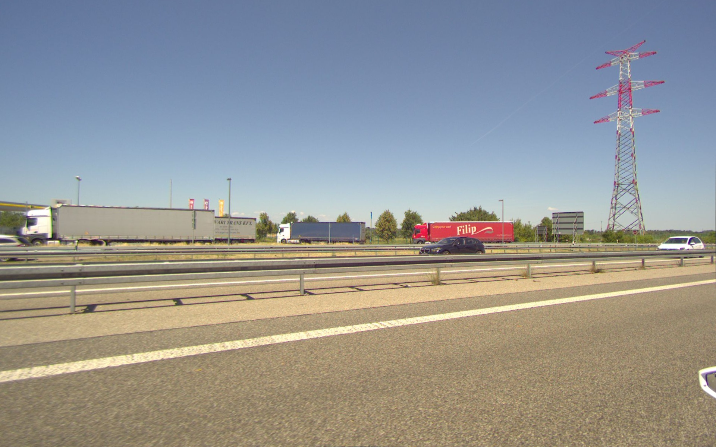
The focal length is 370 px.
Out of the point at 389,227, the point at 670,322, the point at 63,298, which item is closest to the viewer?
the point at 670,322

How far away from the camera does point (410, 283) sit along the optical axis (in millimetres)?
9501

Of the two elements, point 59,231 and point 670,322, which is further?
point 59,231

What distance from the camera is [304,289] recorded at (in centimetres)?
818

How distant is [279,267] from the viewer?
7.50 m

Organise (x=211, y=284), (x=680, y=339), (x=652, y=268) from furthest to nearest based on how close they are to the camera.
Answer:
(x=652, y=268) > (x=211, y=284) > (x=680, y=339)

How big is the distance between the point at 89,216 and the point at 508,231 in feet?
187

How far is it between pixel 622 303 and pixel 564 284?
2.35 m

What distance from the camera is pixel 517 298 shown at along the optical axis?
7.71 metres

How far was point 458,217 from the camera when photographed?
71.8m

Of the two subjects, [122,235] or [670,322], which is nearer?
[670,322]

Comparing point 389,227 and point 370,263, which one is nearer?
point 370,263

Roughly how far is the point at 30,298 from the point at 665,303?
12.4 m

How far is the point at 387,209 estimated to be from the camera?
74690mm

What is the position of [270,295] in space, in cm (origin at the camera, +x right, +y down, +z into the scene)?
(-185, 136, 755)

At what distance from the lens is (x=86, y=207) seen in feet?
115

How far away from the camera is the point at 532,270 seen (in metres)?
13.4

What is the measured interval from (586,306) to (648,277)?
679 centimetres

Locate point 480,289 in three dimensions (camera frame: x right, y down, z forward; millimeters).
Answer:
(2851, 1447, 8746)

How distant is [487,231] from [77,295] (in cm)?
6036

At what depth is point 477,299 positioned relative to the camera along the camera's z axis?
7561mm

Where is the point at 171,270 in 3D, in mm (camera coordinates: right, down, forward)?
(-3341, 745, 6481)

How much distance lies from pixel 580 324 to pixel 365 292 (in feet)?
13.2
